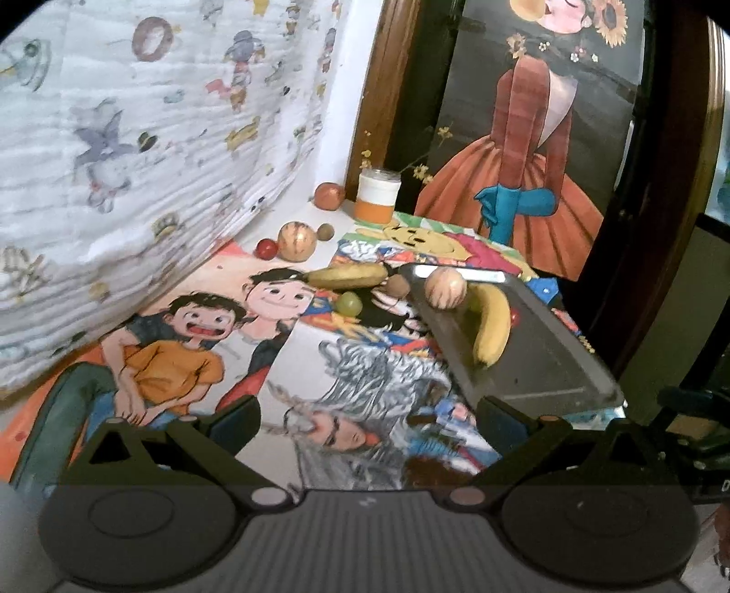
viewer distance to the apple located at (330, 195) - 669 mm
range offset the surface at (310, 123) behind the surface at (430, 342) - 134 mm
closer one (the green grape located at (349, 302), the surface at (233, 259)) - the green grape located at (349, 302)
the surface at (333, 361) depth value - 275 mm
